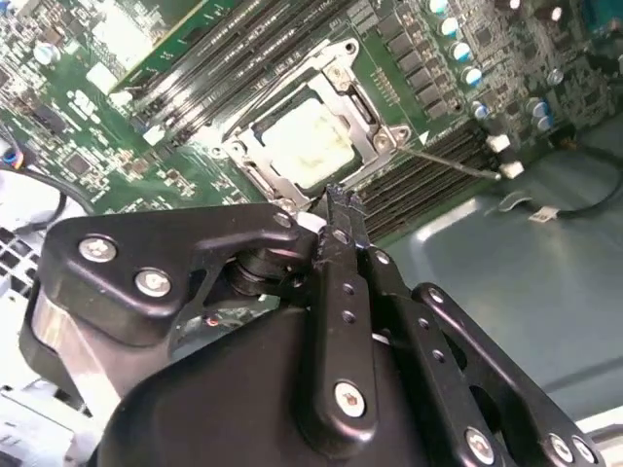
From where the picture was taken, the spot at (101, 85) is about 20.7 cm away.
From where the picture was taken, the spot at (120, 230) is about 7.7 cm away.
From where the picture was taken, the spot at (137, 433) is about 5.0 cm away.
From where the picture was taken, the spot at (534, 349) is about 15.8 cm away.
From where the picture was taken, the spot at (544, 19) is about 19.1 cm away.
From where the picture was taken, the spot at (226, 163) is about 23.2 cm away.
